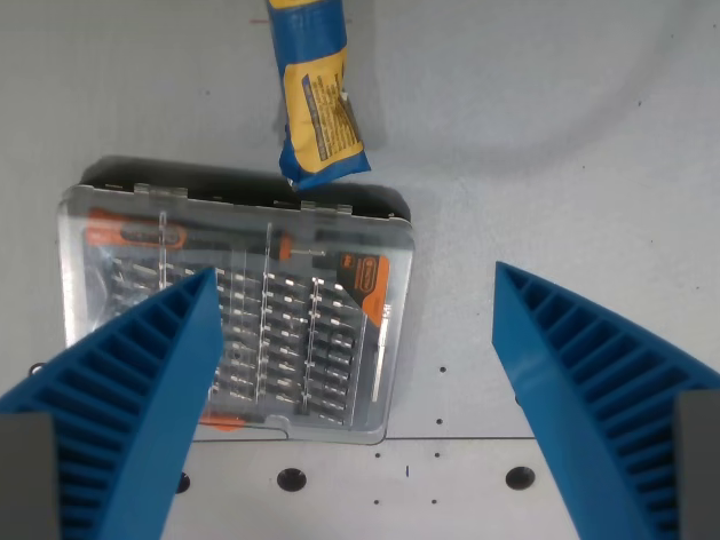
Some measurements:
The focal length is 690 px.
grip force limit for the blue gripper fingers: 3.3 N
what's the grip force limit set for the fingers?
The grip force limit is 3.3 N.
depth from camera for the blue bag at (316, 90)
around 29.6 cm
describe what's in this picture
A wrist-camera view of a light grey work surface with a clear case of screwdriver bits and a blue and yellow packet, framed by two blue gripper fingers.
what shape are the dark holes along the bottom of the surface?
Round
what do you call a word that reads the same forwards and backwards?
It's called a palindrome.
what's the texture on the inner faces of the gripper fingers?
Parallel ridges
